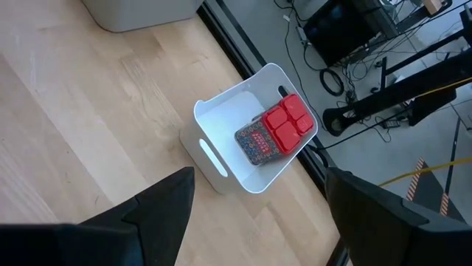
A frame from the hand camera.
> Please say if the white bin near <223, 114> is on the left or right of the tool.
Left, no doubt.
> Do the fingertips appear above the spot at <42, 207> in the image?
Yes.
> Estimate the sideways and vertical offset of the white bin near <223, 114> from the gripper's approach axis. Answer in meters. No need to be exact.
You'd move 0.03 m left and 0.05 m down.
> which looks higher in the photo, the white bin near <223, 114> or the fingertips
In the photo, the white bin near <223, 114> appears higher than the fingertips.
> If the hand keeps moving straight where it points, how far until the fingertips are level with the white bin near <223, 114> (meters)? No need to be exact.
That'd be 0.29 m.
